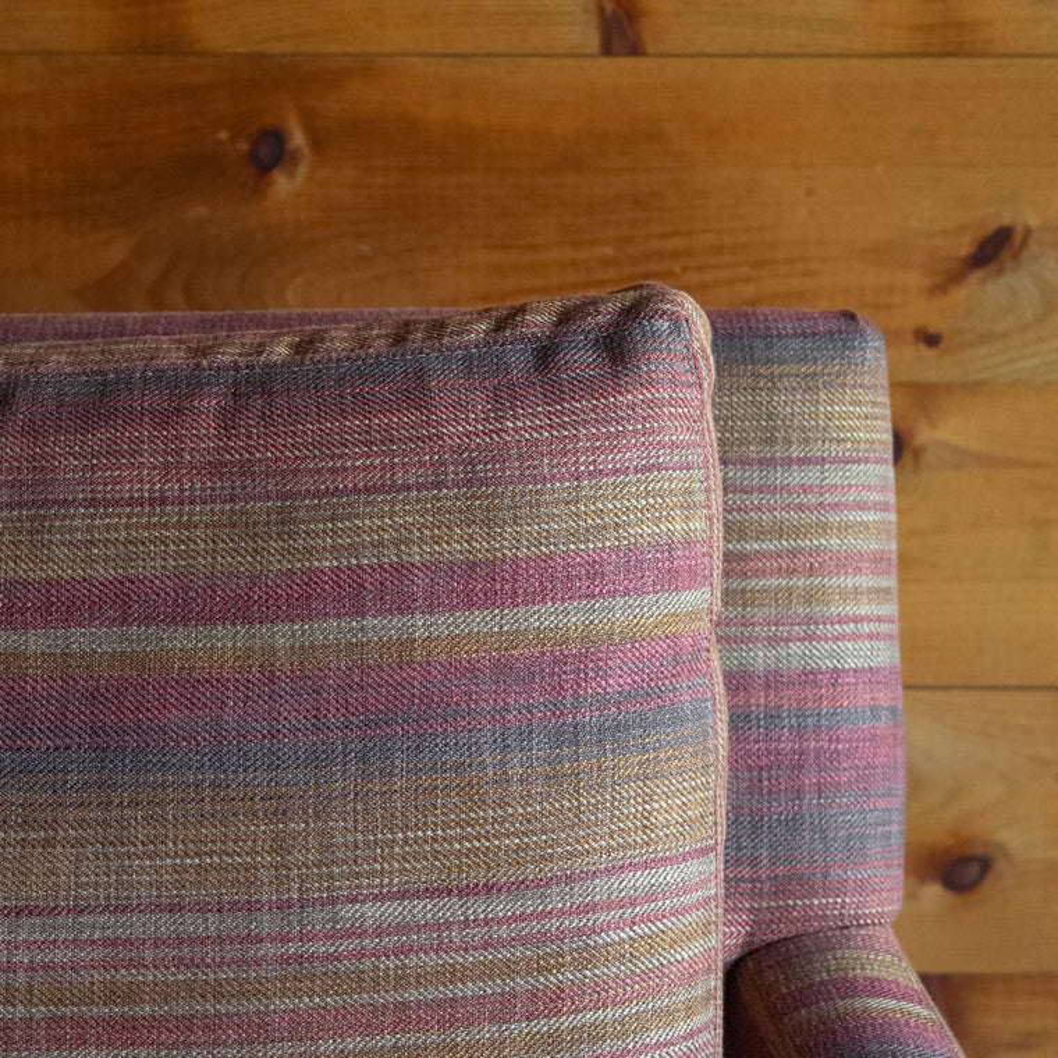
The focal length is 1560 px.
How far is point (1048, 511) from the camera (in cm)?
103.7
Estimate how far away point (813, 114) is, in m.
1.01
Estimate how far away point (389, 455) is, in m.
0.69
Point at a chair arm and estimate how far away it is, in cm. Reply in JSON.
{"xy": [833, 1001], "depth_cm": 76.1}
